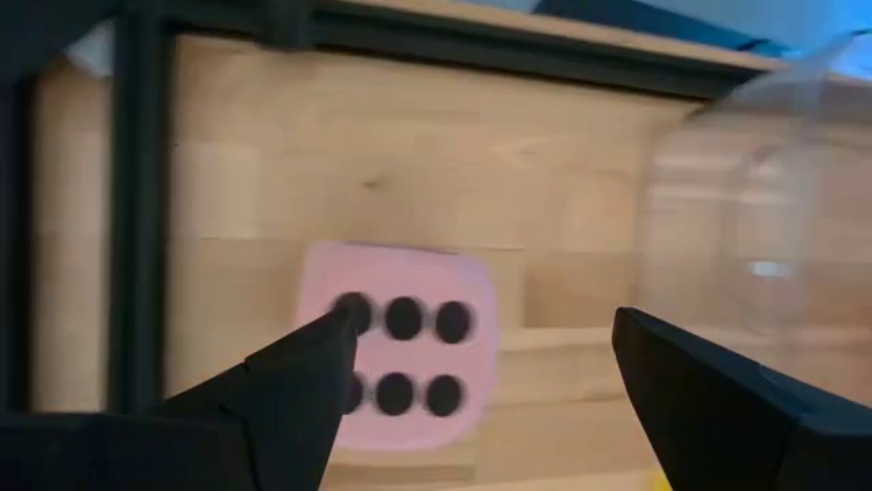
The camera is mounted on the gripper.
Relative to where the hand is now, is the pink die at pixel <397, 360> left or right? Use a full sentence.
Aligning the TCP with the pink die at pixel <397, 360> requires a shift to the left.

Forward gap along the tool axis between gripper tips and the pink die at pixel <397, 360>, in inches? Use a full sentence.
Counting only the direction the gripper points, the pink die at pixel <397, 360> is ahead of the jaw tips by 4.5 in.

